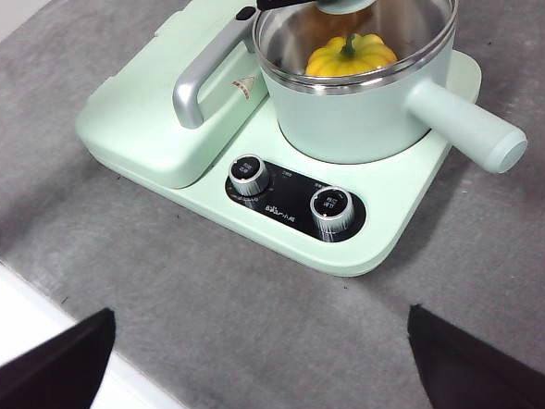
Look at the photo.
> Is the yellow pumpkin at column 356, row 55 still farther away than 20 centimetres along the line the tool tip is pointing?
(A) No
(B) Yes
B
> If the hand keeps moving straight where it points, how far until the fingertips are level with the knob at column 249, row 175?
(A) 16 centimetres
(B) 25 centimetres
B
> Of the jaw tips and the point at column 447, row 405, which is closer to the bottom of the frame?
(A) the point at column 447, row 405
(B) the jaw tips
A
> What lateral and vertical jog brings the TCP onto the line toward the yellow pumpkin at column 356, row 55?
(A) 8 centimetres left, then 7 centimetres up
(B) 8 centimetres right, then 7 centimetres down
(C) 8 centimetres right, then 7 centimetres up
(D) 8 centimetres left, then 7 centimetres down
C
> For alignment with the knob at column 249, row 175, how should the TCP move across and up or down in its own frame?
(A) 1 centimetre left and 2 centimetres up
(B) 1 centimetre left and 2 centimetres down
B
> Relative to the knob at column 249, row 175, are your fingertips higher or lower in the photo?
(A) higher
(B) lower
B
